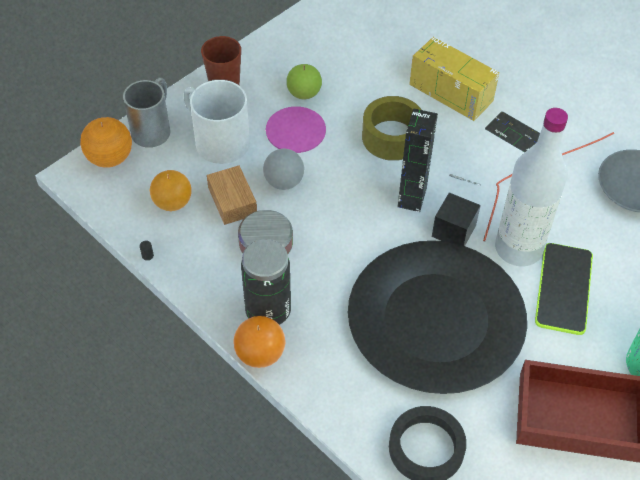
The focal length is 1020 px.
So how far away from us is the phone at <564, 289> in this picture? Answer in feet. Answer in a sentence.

I'd say 5.1 ft.

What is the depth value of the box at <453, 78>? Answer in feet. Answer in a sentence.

The depth is 5.6 ft.

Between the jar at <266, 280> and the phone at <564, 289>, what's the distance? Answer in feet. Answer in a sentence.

I'd say 1.5 ft.

